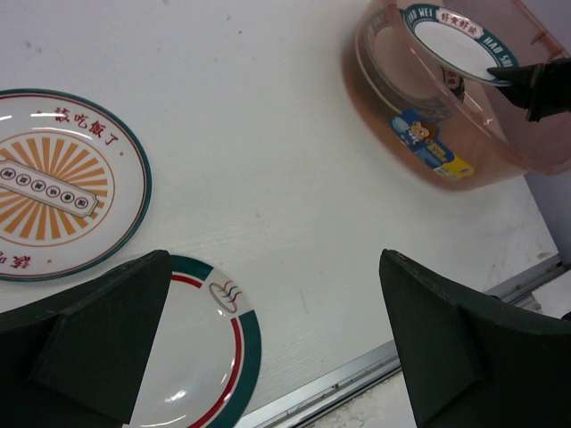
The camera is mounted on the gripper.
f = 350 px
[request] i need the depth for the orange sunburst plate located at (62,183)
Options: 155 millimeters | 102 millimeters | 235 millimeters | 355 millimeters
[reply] 355 millimeters
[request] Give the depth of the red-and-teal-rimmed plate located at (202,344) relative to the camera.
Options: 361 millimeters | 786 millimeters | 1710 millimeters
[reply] 361 millimeters
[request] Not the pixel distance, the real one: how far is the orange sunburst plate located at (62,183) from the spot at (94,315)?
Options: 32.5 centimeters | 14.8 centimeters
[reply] 32.5 centimeters
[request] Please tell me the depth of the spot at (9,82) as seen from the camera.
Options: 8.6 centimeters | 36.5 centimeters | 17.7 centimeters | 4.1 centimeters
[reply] 36.5 centimeters
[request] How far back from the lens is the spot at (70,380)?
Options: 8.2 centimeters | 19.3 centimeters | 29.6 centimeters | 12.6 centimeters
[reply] 8.2 centimeters
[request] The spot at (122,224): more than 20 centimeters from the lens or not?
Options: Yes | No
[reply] Yes
